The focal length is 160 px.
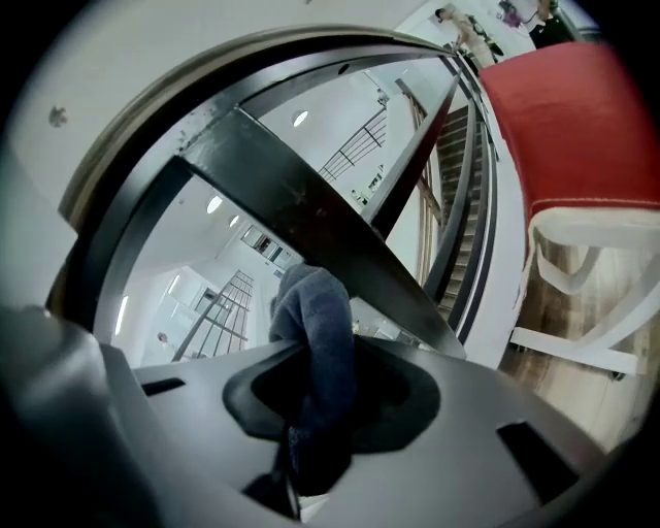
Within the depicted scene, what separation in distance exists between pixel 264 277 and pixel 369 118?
7.94 meters

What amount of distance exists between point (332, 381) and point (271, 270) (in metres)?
8.36

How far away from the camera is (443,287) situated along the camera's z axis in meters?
0.28

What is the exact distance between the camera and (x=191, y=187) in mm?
2958

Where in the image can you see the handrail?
(300, 222)

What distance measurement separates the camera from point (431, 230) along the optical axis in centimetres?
280.8

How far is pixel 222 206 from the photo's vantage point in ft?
15.73

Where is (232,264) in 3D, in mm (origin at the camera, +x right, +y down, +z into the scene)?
(-4707, 207, 6818)

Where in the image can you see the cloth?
(317, 356)

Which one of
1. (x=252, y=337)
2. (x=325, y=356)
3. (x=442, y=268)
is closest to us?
(x=325, y=356)

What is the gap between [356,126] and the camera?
4168 mm

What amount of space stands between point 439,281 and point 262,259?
8.28 meters

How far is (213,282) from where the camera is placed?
4.25m

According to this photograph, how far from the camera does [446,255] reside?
0.968 ft

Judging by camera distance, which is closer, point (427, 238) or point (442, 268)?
point (442, 268)

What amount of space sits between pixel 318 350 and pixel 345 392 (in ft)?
0.13

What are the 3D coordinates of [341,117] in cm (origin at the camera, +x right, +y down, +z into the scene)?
(35.2, -455.4, 396.1)

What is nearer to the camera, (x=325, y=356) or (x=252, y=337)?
(x=325, y=356)

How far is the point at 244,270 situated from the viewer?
7.13m
